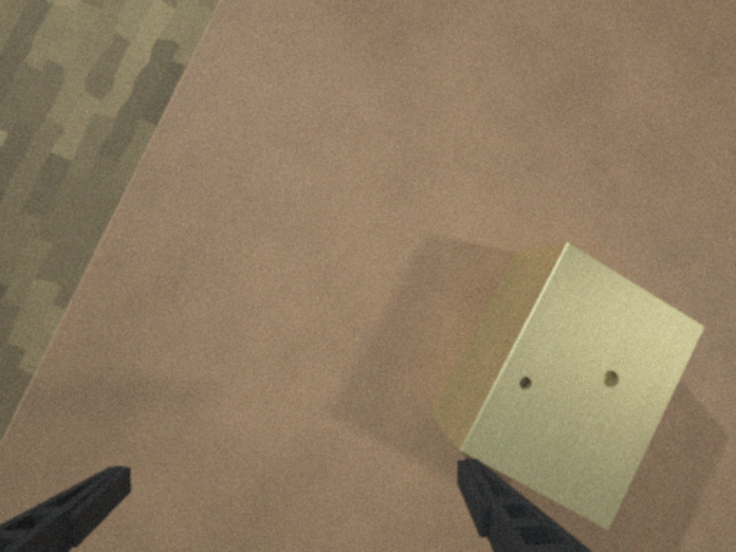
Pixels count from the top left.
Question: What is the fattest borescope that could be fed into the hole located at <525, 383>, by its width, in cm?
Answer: 0.5

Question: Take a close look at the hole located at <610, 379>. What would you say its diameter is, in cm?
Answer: 0.7

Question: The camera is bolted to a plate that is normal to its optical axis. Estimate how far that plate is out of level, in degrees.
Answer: 7

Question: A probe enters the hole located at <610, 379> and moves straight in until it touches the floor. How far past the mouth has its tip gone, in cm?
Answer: 0.3

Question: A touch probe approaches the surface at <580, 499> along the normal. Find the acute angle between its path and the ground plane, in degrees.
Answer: 90

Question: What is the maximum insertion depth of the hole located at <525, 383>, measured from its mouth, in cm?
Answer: 0.4

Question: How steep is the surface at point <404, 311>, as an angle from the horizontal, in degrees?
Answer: 0

